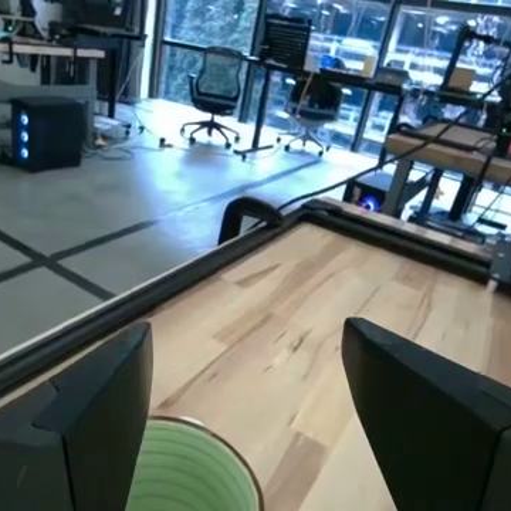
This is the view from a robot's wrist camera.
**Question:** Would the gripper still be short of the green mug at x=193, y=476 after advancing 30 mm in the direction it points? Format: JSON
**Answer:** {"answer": true}

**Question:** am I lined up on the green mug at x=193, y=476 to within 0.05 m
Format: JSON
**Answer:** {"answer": false}

